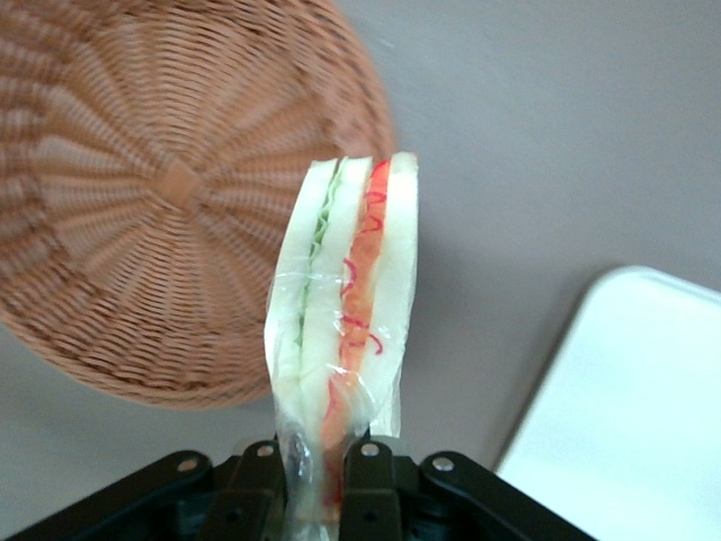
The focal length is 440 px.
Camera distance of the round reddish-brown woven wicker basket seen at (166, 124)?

29.0 centimetres

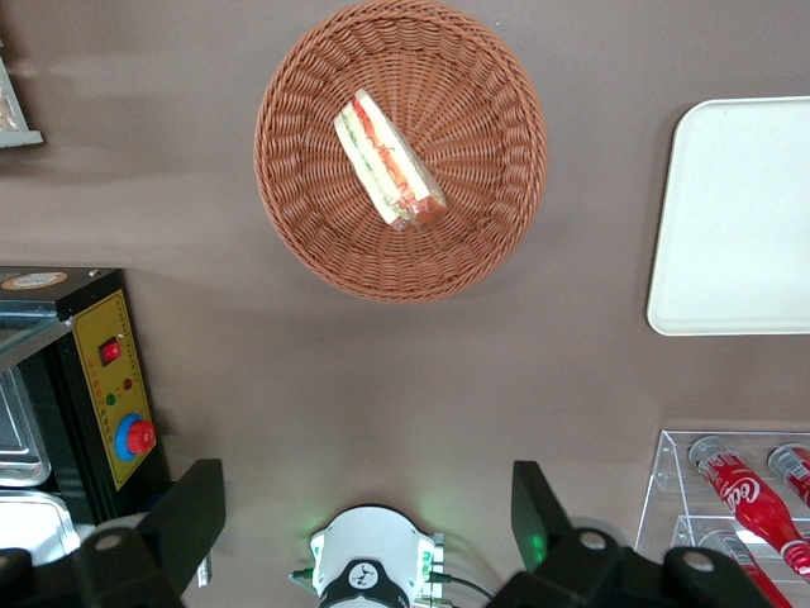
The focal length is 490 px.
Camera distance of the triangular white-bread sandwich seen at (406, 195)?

43.3 centimetres

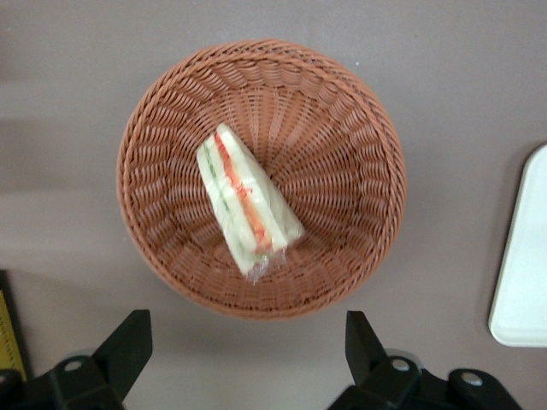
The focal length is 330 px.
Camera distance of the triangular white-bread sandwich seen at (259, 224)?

28.1 centimetres

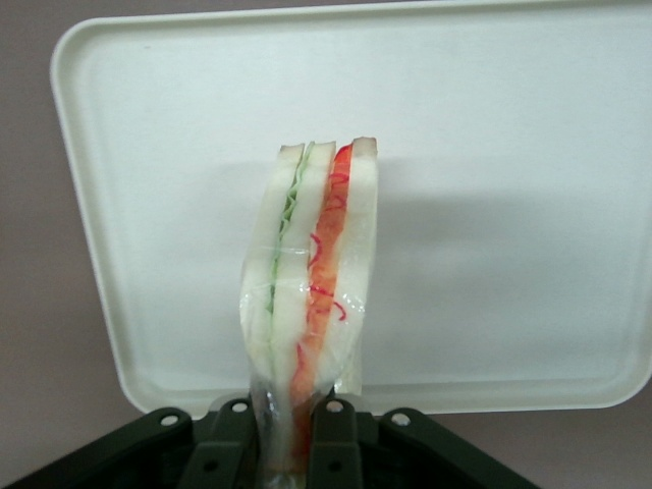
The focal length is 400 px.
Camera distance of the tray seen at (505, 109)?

23.5 centimetres

